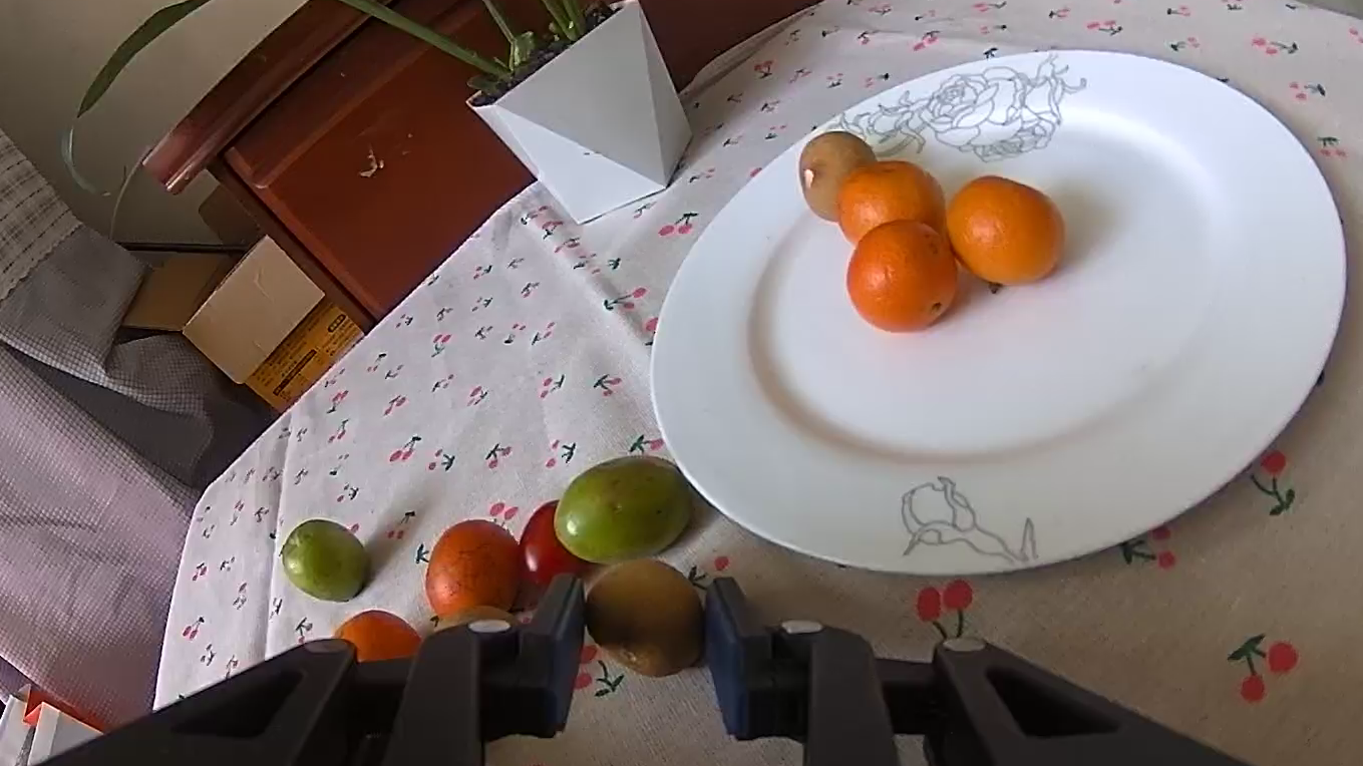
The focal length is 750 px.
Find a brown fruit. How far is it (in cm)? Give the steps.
Pixel: (647, 620)
Edges: (644, 559), (644, 674)
Size in pixels = 674 - 559 = 115 px
True size: about 2.2 cm
Depth = focal length * true size / size in pixels = 750 * 2.2 / 115 = 14.3 cm
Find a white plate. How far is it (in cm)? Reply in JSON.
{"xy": [1059, 416], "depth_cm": 14.6}
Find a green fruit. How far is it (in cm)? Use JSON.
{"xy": [324, 556], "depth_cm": 24.7}
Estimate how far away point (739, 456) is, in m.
0.183
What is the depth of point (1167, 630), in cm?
11.0
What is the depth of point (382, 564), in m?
0.262
